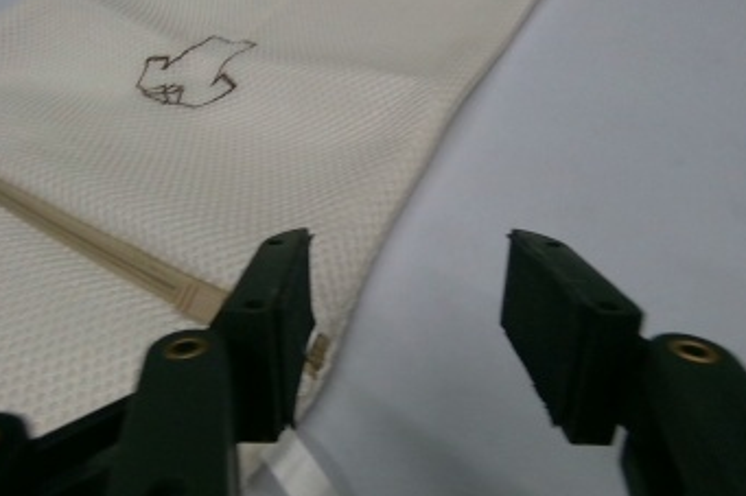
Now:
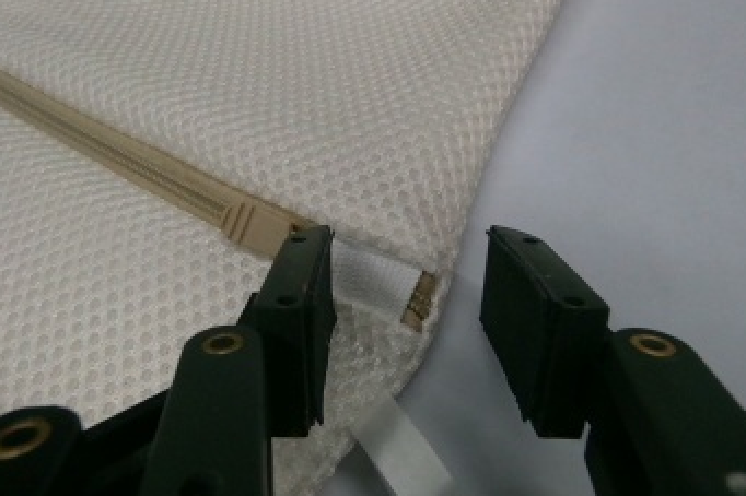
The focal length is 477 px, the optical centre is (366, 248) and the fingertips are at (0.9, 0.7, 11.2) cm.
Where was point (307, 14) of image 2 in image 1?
[250, 145]
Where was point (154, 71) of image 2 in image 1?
[132, 187]
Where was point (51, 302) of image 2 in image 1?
[38, 359]
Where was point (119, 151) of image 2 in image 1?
[100, 247]
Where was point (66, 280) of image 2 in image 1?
[52, 342]
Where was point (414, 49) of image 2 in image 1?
[327, 175]
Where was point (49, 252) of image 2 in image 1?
[39, 321]
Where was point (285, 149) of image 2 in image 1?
[225, 246]
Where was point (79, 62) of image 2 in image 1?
[76, 179]
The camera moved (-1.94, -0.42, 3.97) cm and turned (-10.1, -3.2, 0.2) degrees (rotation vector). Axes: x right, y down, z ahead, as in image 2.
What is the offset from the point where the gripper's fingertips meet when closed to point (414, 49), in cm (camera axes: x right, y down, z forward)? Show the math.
Match in image 1: (327, 175)
Lens distortion: small
Corrected for the turn = (327, 175) rotated by (10.1, 3.2, -0.2) degrees = (352, 86)
Shift in x = 352 - 414 = -62 px
Pixels from centre = 352 - 366 = -14 px
Depth = (focal length · move right - pixels from centre · move ahead) / shift = (477 · (-1.94) - (-14) · 3.97) / (-62) = (-925.38 - (-55.58)) / (-62) = -869.8 / (-62) = 14.0 cm
Right of the camera = (x - centre x) · depth / focal length = (414 - 366) · 14.0 / 477 = 1.4 cm
Down from the camera = (y - centre y) · depth / focal length = (49 - 248) · 14.0 / 477 = -5.8 cm
Offset = (right, down, depth) - fingertips = (1.4, -5.8, 14.0) - (0.9, 0.7, 11.2) = (0.5, -6.5, 2.8) cm
Between the fingers? no
